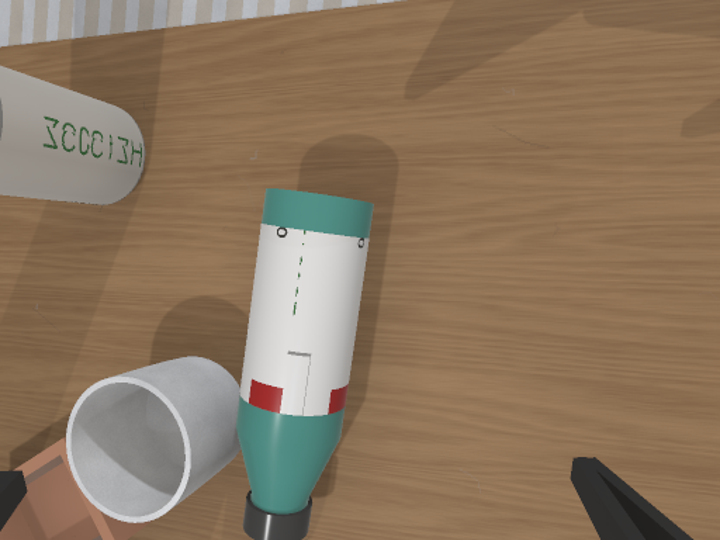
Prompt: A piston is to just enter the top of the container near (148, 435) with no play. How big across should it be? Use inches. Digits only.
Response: 2.3

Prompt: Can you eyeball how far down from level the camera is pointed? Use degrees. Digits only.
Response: 74

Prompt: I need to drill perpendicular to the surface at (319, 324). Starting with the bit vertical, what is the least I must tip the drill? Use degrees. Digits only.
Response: 37

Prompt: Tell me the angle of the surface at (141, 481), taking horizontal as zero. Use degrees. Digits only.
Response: 89

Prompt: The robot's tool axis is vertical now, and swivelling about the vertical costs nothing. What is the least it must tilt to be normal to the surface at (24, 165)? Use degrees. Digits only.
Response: 90

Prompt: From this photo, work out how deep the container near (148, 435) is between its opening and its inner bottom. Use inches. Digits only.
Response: 2.0

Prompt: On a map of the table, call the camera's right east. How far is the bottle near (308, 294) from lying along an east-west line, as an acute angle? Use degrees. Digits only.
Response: 82

